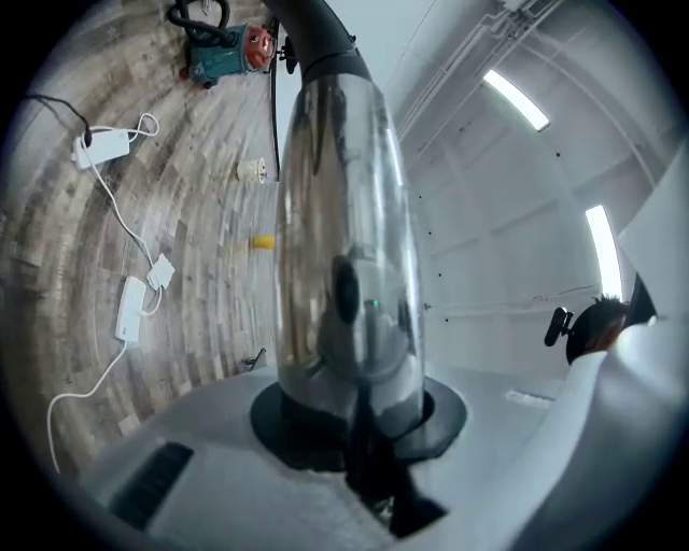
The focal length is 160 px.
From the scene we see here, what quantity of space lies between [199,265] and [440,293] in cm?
399.3

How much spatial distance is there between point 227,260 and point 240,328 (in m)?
0.68

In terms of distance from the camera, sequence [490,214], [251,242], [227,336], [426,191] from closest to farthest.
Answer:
[227,336]
[251,242]
[490,214]
[426,191]

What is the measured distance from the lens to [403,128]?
2823mm

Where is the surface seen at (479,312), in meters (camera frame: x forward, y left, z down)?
(2.465, -2.403, 0.758)

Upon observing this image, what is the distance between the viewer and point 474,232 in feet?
8.45

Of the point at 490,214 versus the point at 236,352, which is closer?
the point at 236,352

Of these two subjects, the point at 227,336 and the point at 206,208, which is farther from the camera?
the point at 227,336

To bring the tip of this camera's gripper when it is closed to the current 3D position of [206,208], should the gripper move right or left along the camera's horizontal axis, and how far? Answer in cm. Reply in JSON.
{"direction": "left", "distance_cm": 94.5}

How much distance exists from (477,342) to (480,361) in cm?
34.9

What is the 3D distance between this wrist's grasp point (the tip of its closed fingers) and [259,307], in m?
2.42

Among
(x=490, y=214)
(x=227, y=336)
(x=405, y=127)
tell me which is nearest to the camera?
(x=227, y=336)

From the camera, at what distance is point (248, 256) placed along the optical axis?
172.3cm

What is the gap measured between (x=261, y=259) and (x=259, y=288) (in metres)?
0.45

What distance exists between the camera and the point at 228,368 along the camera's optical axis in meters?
1.01

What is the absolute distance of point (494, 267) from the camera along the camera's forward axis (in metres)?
2.22

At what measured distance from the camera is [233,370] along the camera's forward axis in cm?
107.0

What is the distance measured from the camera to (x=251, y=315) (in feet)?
5.72

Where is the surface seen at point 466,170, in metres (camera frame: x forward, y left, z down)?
(2.509, -2.355, -2.018)

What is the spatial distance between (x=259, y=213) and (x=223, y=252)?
126.2cm

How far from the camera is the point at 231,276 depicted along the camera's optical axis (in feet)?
4.17

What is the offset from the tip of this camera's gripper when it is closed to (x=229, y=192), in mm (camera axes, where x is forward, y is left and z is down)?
(1024, 1027, -737)

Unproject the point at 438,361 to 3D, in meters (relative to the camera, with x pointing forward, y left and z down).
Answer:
(3.174, -2.064, 2.059)

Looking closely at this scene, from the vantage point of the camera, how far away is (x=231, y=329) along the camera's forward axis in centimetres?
118.9

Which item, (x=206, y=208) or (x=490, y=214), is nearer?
(x=206, y=208)

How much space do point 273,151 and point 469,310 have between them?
4.85 meters

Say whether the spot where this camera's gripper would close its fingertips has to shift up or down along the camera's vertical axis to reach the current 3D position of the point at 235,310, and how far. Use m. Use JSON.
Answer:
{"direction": "down", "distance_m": 0.307}
